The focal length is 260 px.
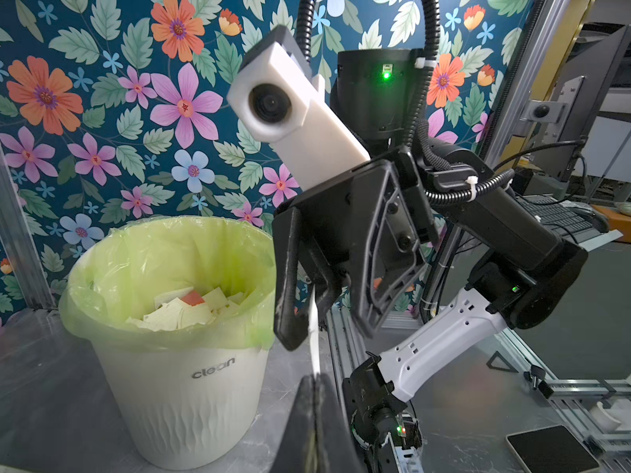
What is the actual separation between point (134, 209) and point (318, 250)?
1.946ft

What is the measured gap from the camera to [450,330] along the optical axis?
38.7 cm

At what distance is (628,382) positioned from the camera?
676mm

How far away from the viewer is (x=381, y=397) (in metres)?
0.41

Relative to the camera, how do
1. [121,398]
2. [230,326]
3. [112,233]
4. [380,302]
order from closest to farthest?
[380,302] → [230,326] → [121,398] → [112,233]

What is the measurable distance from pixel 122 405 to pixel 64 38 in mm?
573

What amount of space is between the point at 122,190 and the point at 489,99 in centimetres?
81.5

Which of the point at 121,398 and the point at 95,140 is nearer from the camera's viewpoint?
the point at 121,398

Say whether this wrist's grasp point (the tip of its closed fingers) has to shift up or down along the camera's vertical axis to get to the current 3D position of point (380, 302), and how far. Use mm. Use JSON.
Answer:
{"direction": "up", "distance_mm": 18}

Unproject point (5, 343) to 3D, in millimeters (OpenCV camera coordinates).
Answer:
(-645, 209, 556)

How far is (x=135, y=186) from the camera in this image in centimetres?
58.4

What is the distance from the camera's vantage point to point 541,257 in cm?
31.4

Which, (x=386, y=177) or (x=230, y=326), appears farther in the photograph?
(x=230, y=326)

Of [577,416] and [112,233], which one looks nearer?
[112,233]

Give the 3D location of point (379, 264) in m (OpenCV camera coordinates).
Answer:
(0.039, 0.016, 0.161)

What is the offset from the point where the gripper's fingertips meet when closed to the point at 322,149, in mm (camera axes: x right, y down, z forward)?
(3, -100, 65)

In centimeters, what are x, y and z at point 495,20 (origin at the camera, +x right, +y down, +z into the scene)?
(34.2, -38.4, 50.0)

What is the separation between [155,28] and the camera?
1.540 feet

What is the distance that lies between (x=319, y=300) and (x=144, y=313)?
431 mm

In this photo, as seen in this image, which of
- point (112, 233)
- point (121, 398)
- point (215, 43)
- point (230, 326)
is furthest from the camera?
point (215, 43)

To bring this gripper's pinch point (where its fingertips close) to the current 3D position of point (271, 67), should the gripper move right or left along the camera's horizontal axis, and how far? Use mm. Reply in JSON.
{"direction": "left", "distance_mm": 22}

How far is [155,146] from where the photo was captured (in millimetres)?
553

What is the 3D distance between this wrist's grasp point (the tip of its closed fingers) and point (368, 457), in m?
0.49

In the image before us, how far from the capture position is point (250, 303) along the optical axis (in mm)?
324

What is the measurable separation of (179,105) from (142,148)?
117 millimetres

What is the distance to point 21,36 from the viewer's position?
46.0cm

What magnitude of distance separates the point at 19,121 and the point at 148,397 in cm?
56.5
